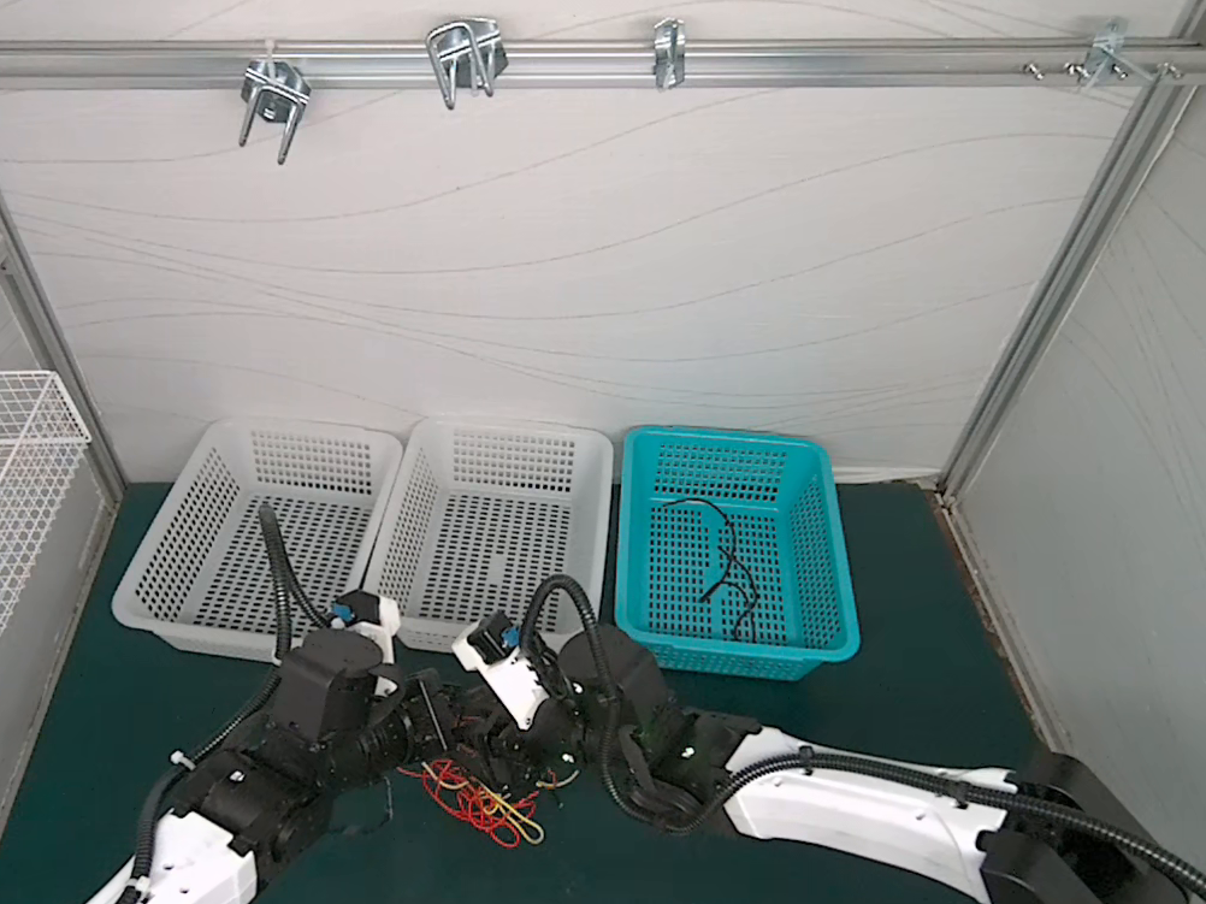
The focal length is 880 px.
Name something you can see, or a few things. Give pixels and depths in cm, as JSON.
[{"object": "black cable", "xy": [734, 560], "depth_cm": 115.9}, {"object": "teal plastic basket", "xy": [735, 549], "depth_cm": 116.6}]
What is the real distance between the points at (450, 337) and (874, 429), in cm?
58.8
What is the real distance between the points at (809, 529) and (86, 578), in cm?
96.0
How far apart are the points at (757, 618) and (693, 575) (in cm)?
9.7
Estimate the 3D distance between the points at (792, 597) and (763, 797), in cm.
57.8
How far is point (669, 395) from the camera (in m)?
1.180
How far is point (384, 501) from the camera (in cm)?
108.3
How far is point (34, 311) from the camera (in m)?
1.021
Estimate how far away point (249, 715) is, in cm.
60.7
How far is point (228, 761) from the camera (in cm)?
60.0
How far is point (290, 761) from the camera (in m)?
0.601
